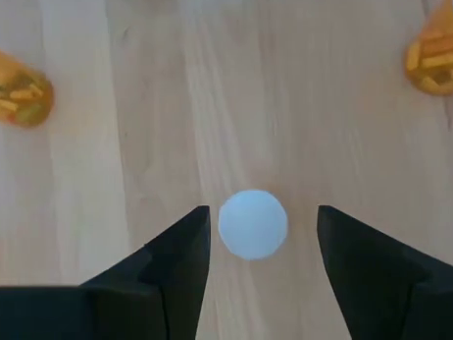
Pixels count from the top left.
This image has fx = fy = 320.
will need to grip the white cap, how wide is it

1.1 inches.

